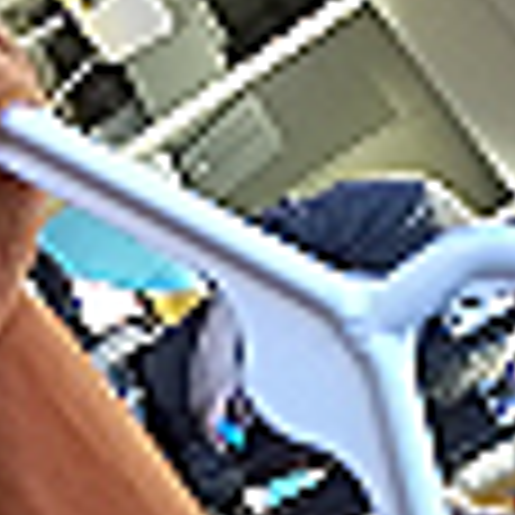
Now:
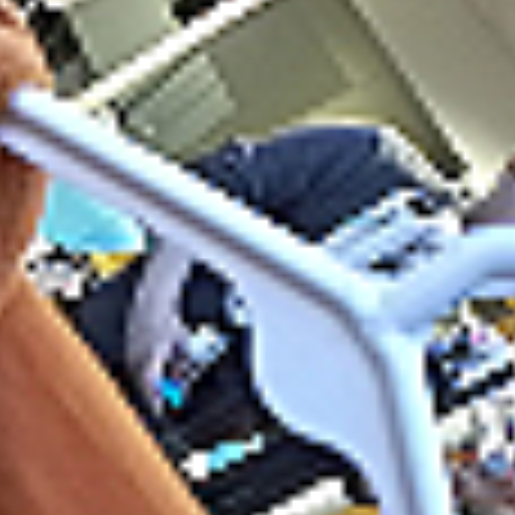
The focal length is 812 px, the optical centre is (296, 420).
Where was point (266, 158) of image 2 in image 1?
[317, 214]
